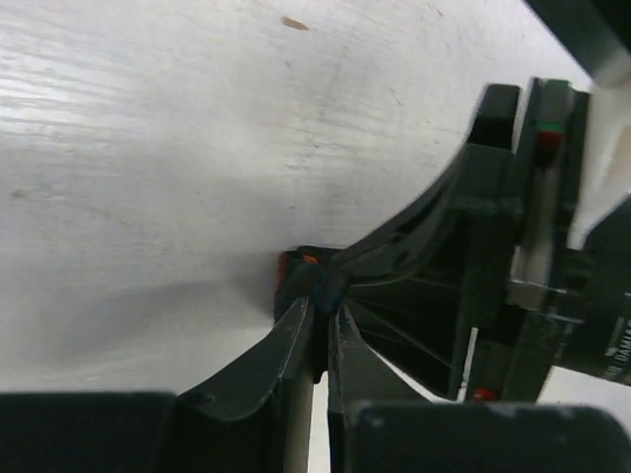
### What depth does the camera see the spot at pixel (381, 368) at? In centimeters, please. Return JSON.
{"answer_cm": 8.9}

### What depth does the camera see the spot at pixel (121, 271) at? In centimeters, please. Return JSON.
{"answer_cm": 17.5}

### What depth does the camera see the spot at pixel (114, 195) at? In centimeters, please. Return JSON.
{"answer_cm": 17.1}

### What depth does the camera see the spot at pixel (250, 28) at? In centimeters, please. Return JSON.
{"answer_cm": 19.0}

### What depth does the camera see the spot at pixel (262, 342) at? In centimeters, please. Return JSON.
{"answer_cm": 10.5}

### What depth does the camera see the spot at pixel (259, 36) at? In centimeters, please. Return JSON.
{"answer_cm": 19.2}

